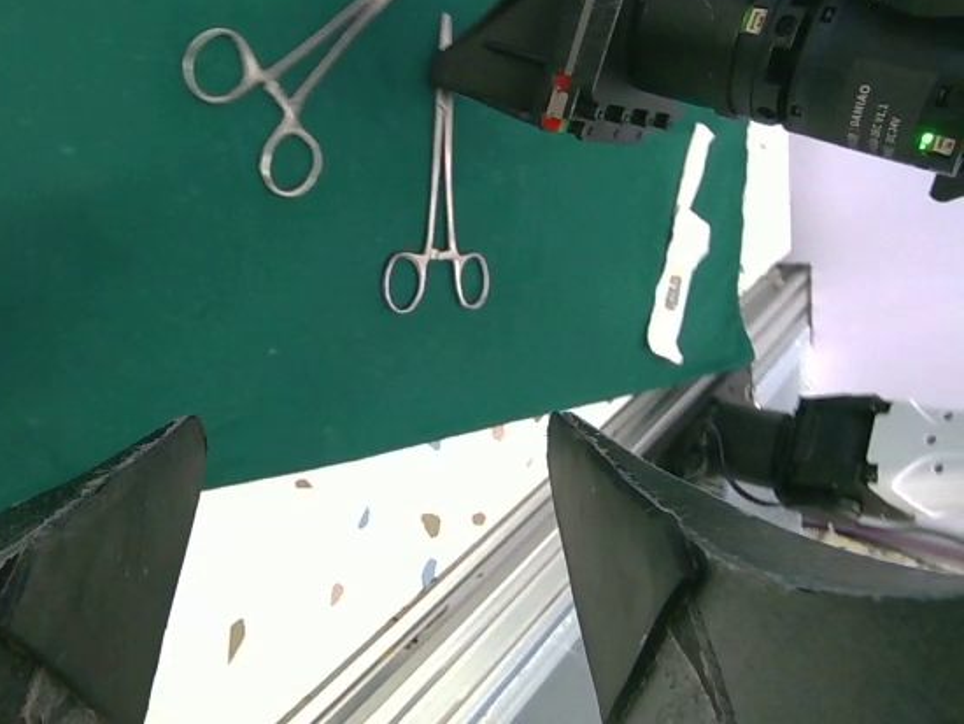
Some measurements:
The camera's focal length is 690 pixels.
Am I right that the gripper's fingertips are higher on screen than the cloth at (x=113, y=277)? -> No.
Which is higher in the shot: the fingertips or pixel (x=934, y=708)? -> The fingertips.
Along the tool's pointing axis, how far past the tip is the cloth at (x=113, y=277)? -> 0.078 metres.
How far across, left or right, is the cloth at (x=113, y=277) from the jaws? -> Left 0.091 metres.
